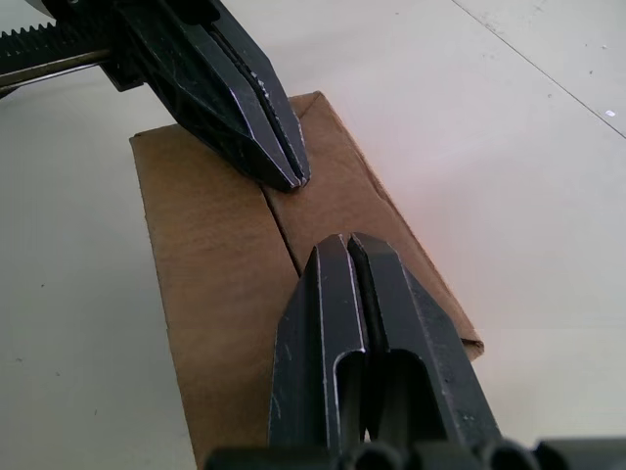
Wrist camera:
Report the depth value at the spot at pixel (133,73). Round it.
13 cm
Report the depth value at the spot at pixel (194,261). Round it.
11 cm
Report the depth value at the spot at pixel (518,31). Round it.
29 cm
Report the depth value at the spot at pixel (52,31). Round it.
12 cm
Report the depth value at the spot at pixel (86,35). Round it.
12 cm
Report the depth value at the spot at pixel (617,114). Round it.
24 cm
